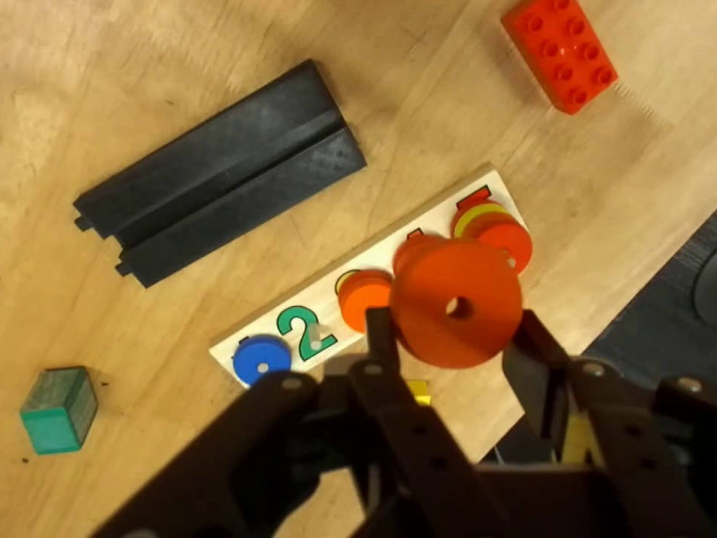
* **Euclidean the wooden platform at (444,217)–the blue disc at (262,359):** 14.3 cm
* **the blue disc at (262,359) observed depth:** 34.6 cm
* **the spot at pixel (404,285) depth:** 15.3 cm
* **camera-to-wooden platform at (444,217) distance:** 33.0 cm
* **the spot at pixel (278,250) depth estimate:** 33.8 cm
* **the spot at pixel (618,258) distance from the spot at pixel (495,174):** 12.0 cm
* **the spot at pixel (144,365) depth (from camera):** 36.2 cm
